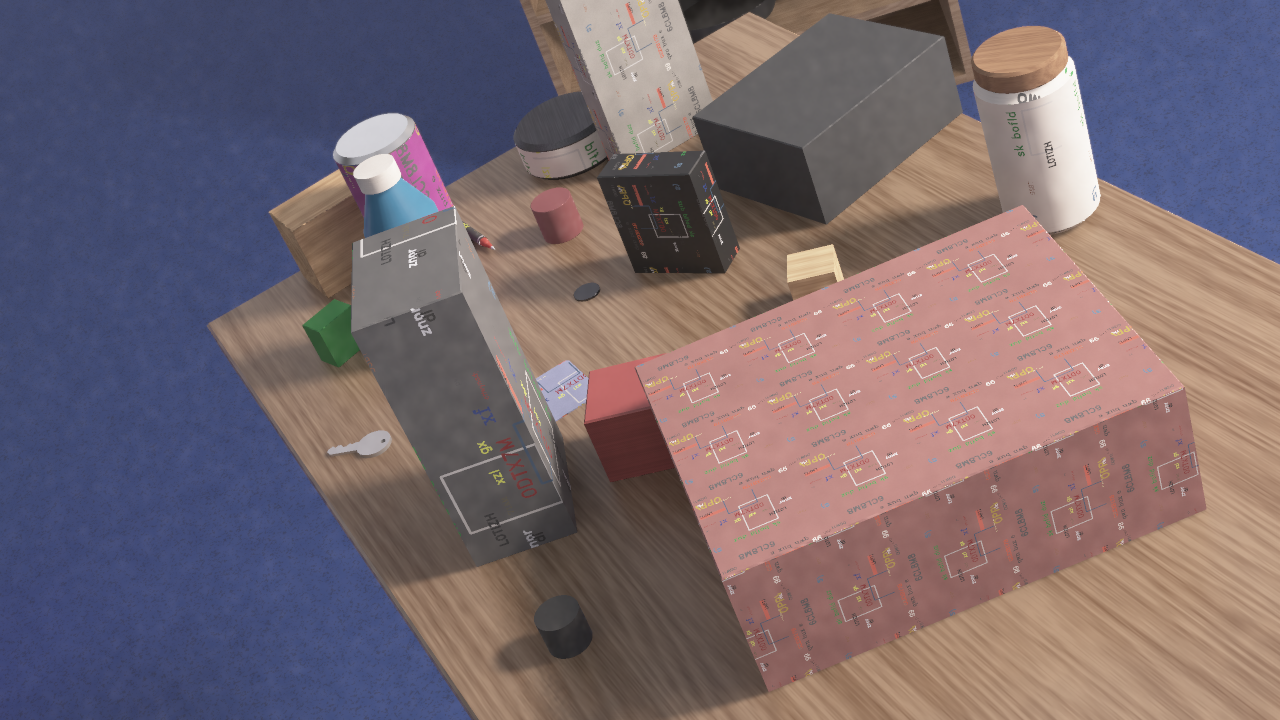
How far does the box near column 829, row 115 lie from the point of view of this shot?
about 120.3 centimetres
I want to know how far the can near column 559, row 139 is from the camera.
about 137.3 centimetres
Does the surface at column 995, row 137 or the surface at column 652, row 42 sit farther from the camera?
the surface at column 652, row 42
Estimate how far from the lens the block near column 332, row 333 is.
about 127.0 centimetres
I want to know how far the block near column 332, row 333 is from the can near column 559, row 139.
about 24.9 centimetres
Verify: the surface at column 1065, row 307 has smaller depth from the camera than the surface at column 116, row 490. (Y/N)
Y
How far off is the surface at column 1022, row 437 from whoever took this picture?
about 85.8 centimetres
